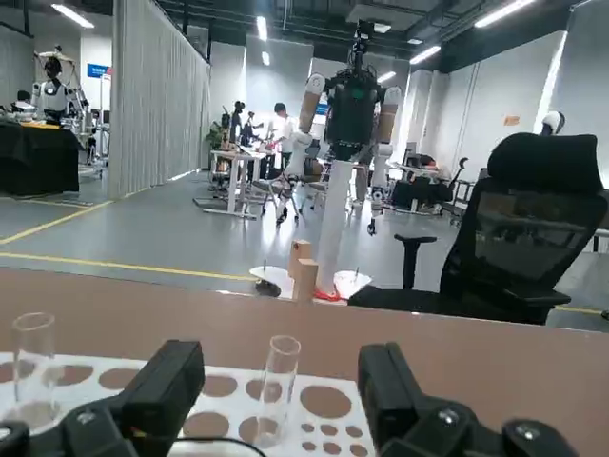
what's the gap in depth from the spot at pixel (227,400) to the spot at pixel (202,201)
Reply in plain English.

My estimate is 4.79 m.

How far is the test tube @ (271,385) from me, looking through this camera? Reply in plain English.

The depth is 0.18 m.

Need depth of the spot at pixel (549,128) from the camera. Reply in plain English.

Its depth is about 3.42 m.

From this vantage point, how far off is the spot at pixel (444,241)? Reply in plain English.

Roughly 4.71 m.

Find which of the spot at pixel (458,292) and the spot at pixel (152,133) lies farther from the camera. Reply in plain English.

That's the spot at pixel (152,133).

